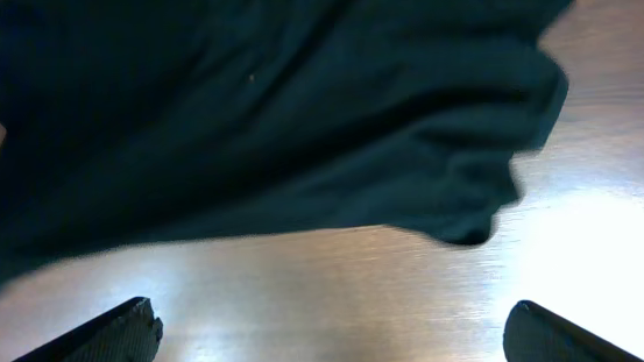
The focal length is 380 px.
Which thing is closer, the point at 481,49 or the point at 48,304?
the point at 481,49

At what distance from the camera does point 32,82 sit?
1.405ft

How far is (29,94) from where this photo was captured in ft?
1.422

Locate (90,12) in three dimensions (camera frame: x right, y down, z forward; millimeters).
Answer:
(-241, -176, 395)

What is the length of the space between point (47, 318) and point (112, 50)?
0.370 metres

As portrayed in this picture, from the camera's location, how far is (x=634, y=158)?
0.316m

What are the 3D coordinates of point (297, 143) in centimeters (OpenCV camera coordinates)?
(-2.4, -3.7, 37.4)

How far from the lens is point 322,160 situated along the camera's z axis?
0.369 meters

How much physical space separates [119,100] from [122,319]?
39.0cm

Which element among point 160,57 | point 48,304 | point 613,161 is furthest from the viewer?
point 48,304

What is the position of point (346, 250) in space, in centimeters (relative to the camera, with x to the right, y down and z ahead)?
(2.6, 7.3, 39.3)

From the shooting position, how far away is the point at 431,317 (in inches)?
15.35

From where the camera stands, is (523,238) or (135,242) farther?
(135,242)

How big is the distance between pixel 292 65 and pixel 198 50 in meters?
0.097

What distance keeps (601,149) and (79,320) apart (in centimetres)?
62.4

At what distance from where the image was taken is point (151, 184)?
41.9 centimetres

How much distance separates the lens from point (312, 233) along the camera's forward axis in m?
0.397

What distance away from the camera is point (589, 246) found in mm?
340

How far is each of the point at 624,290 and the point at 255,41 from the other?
418mm

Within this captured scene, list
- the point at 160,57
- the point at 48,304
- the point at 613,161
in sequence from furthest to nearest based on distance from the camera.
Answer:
the point at 48,304
the point at 160,57
the point at 613,161

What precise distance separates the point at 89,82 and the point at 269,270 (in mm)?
284

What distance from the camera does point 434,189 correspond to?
357 millimetres
